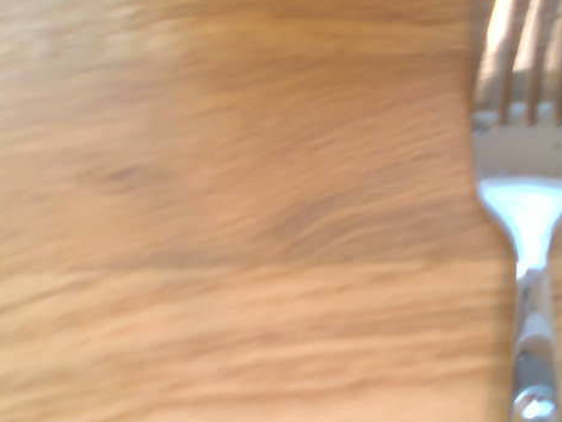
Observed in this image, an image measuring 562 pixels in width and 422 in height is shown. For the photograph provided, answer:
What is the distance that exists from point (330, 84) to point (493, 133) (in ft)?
0.126

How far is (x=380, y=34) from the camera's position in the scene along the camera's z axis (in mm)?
169

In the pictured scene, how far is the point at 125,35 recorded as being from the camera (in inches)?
6.65

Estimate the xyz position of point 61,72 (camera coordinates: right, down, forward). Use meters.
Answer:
(-0.050, -0.031, 0.168)

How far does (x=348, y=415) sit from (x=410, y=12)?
0.093 metres

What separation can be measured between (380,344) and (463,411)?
0.024m

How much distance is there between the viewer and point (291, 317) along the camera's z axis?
16.7 centimetres

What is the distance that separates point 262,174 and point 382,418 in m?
0.062

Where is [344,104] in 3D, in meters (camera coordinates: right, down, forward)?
(0.014, -0.024, 0.169)

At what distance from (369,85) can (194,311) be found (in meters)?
0.065

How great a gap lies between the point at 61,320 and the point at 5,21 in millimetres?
69

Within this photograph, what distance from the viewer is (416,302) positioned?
167 millimetres

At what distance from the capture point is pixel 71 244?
0.167 meters

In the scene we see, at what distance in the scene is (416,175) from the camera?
0.168m

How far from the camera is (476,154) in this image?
0.547 feet

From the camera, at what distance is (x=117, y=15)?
169mm

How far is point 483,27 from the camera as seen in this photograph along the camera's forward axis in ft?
0.555

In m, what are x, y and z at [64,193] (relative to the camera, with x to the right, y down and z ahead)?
(-0.049, -0.004, 0.167)
